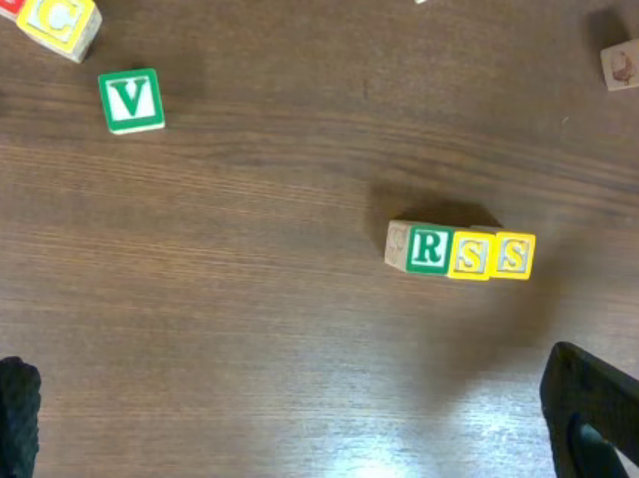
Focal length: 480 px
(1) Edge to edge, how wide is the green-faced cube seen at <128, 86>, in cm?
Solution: approx. 3.0 centimeters
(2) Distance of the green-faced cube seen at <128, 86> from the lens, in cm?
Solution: approx. 25.7 centimeters
